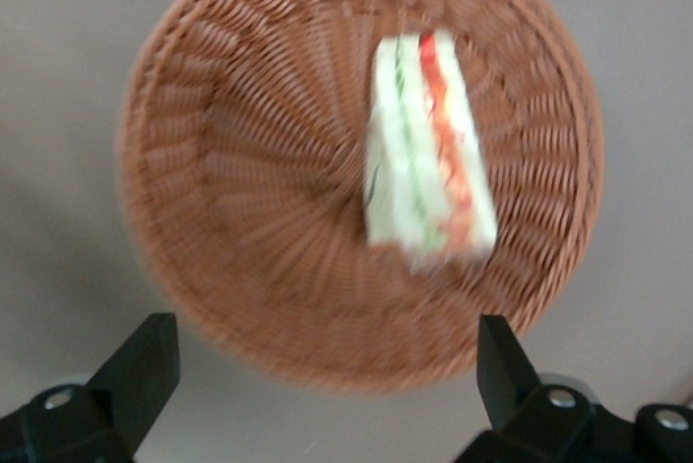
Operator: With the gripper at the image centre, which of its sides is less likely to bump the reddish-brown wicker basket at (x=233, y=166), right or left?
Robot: right
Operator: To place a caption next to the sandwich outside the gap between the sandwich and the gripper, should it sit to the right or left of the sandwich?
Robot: right
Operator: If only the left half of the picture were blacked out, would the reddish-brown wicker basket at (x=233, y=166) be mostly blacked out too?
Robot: yes
